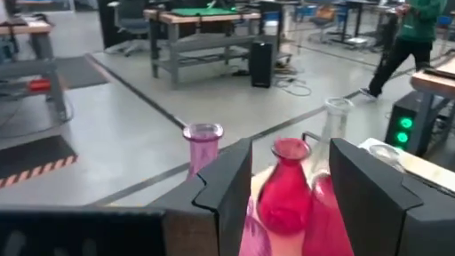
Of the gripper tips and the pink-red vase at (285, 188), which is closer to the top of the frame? The gripper tips
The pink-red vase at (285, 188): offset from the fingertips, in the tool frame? 0.8 cm to the right, 14.0 cm down and 16.5 cm forward
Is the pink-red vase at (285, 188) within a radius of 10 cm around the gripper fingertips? No
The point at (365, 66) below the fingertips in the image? No
